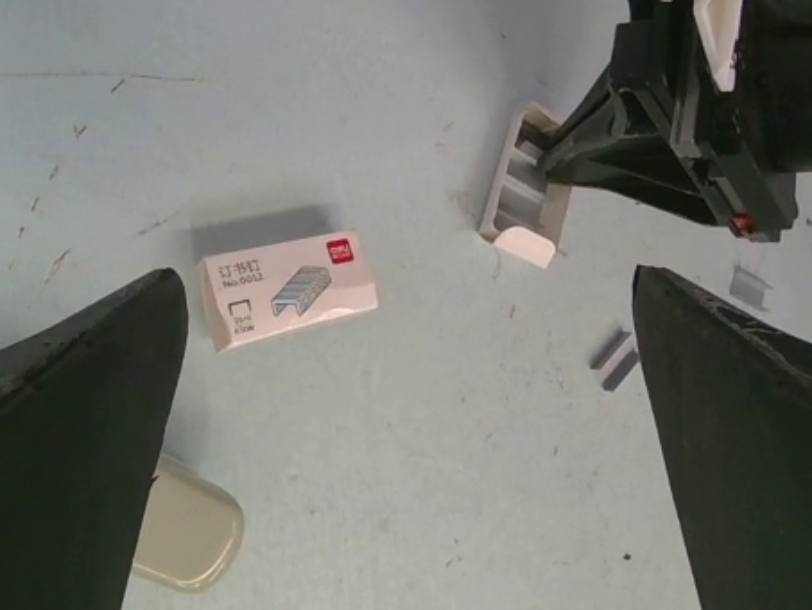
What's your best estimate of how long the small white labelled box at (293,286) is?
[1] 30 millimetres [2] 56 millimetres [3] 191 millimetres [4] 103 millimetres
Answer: [2] 56 millimetres
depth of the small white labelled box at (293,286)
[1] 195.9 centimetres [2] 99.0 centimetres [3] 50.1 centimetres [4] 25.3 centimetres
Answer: [4] 25.3 centimetres
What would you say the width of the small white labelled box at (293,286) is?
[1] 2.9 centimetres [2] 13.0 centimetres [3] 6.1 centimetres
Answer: [1] 2.9 centimetres
